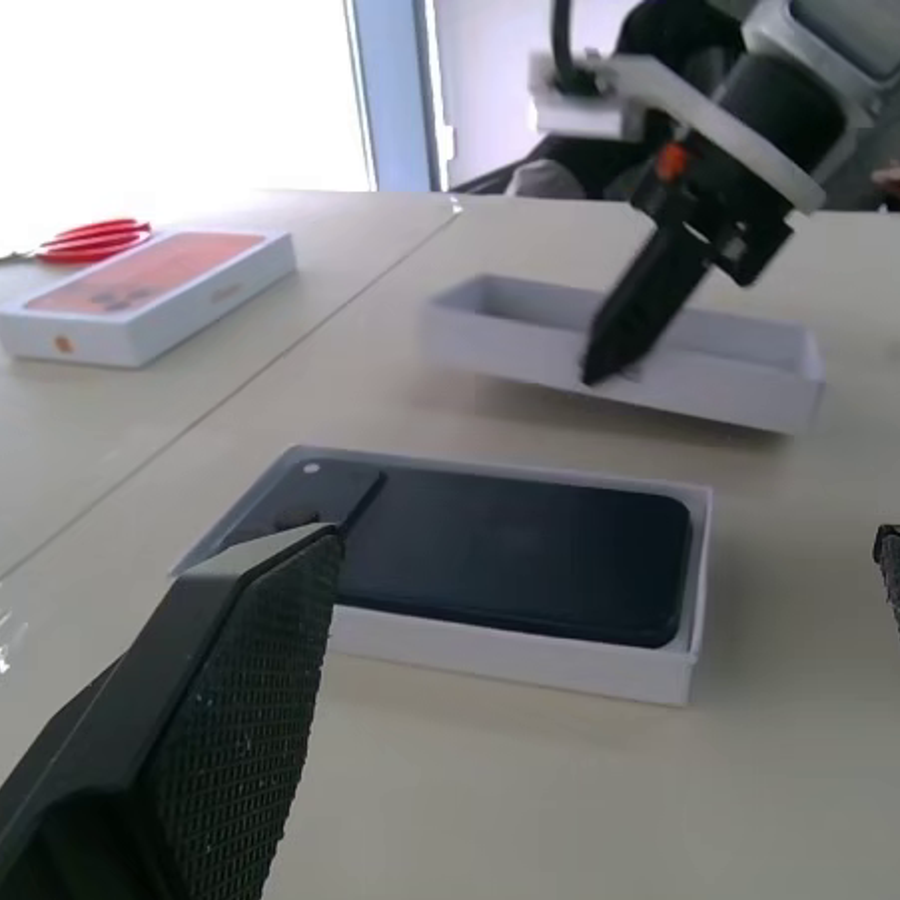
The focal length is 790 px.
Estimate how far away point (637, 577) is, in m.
0.25
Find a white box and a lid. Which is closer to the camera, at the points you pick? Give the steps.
White box: pixel (497, 641), depth ≈ 23.3 cm
Lid: pixel (697, 368), depth ≈ 32.2 cm
Comparison: 23.3 < 32.2
Answer: white box
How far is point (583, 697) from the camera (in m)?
0.23
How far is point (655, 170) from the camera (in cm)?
28.6
